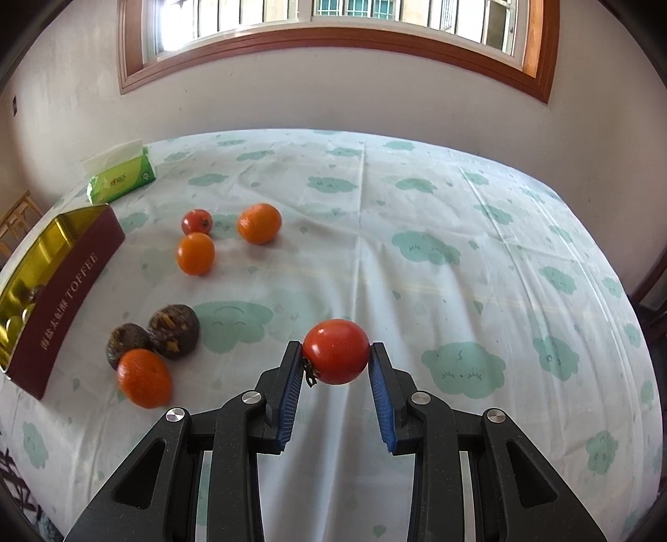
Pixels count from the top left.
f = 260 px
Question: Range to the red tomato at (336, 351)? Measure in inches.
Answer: about 4.1 inches

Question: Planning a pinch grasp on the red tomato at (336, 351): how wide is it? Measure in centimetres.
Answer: about 3.0 centimetres

